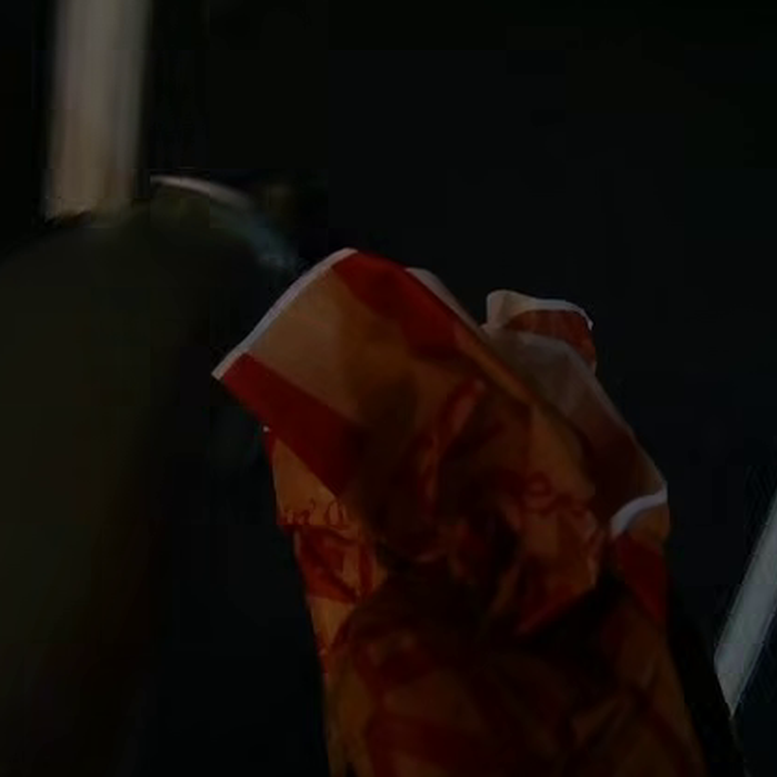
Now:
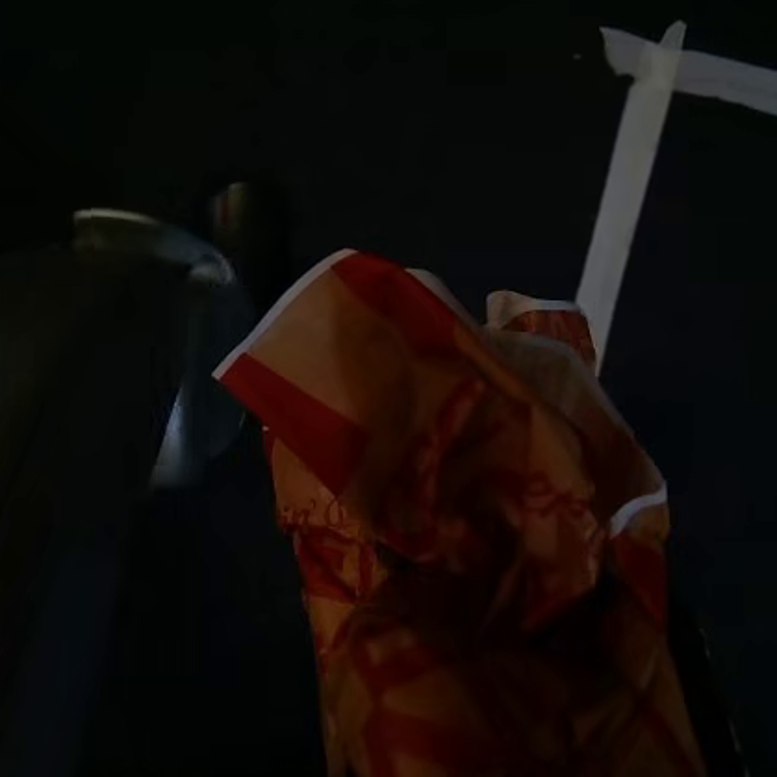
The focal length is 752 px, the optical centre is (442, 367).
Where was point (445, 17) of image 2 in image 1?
[739, 113]
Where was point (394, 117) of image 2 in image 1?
[681, 203]
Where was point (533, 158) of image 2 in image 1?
out of view
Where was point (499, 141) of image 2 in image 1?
[775, 232]
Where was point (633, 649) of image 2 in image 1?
on the gripper
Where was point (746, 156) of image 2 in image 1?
out of view
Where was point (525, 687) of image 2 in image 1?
on the gripper
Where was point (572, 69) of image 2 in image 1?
out of view
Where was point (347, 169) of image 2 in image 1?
[633, 249]
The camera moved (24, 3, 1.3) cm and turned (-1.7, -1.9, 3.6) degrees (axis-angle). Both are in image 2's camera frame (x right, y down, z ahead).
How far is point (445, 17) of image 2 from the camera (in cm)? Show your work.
Match in image 1: (739, 113)
Lens distortion: small
With the camera's turn undone = (739, 113) rotated by (1.7, 1.9, -3.6) degrees = (754, 65)
Parallax in x = 754 − 445 = 309 px
Pixels from centre = 754 − 442 = 312 px
Depth = (focal length × move right − pixels from centre × move ahead) ÷ parallax = (752 × 24 − 312 × 1.3) ÷ 309 = (18048 − 405.6) ÷ 309 = 17642.4 ÷ 309 = 57.1 cm
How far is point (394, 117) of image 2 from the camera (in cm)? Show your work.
Match in image 1: (681, 203)
Lens distortion: small
With the camera's turn undone = (681, 203) rotated by (1.7, 1.9, -3.6) degrees = (699, 162)
Parallax in x = 699 − 394 = 305 px
Pixels from centre = 699 − 442 = 257 px
Depth = (focal length × move right − pixels from centre × move ahead) ÷ parallax = (752 × 24 − 257 × 1.3) ÷ 305 = (18048 − 334.1) ÷ 305 = 17713.9 ÷ 305 = 58.1 cm
